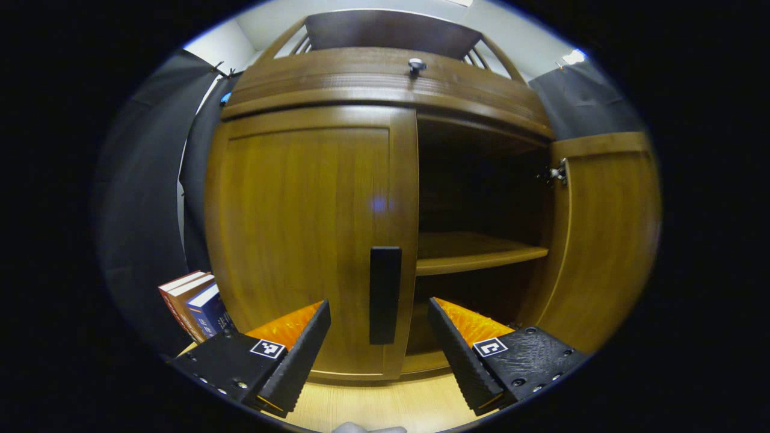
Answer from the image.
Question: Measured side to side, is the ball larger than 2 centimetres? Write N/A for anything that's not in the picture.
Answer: N/A

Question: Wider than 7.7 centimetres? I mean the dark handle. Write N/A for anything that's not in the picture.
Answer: No

